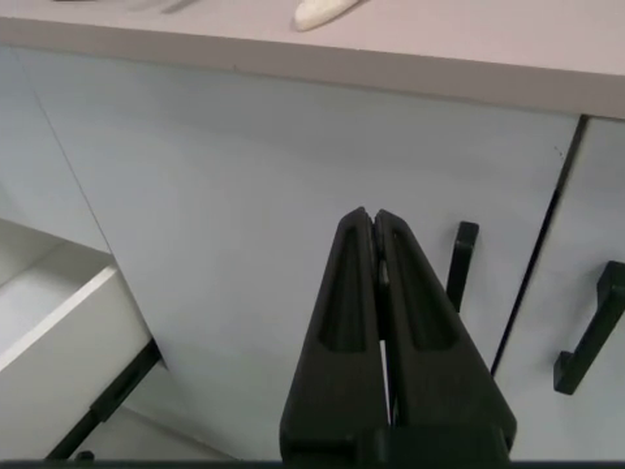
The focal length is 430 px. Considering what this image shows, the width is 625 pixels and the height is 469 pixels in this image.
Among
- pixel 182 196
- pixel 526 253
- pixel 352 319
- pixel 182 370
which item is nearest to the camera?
pixel 352 319

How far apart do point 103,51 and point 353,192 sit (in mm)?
187

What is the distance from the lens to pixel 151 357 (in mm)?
600

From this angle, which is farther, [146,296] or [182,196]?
[146,296]

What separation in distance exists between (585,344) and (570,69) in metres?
0.160

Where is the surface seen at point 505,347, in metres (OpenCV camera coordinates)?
(0.143, 0.084, 0.306)

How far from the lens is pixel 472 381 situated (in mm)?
71

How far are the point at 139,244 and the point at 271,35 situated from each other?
0.913 ft

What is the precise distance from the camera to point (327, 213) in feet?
0.993

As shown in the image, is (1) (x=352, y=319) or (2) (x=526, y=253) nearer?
(1) (x=352, y=319)

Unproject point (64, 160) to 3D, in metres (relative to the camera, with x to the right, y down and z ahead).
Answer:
(-0.233, -0.069, 0.416)

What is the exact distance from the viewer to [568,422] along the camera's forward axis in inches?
12.74

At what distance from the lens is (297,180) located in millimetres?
297

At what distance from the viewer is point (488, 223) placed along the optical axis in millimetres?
252

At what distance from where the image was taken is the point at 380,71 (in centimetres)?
21.6

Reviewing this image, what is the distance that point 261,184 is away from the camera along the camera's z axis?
0.314 metres

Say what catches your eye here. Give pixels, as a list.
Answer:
- white knife (318, 13)

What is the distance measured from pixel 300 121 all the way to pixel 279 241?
0.109 metres
